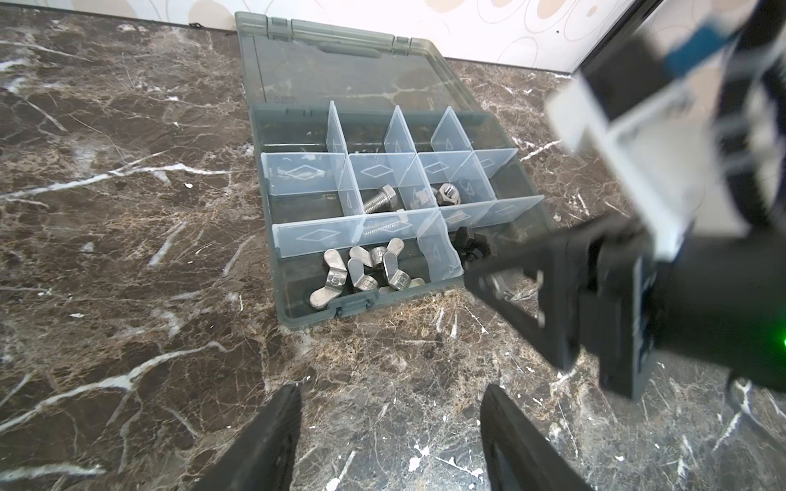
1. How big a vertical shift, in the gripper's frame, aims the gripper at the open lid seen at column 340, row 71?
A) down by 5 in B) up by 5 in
B)
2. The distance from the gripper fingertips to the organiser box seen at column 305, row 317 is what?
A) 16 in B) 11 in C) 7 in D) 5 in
D)
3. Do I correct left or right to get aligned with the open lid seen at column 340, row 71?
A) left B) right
A)
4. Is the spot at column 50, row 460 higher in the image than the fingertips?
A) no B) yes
A)
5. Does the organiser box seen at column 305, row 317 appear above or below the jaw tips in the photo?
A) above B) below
A)
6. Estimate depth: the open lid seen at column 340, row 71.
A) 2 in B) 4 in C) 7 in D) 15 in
D)
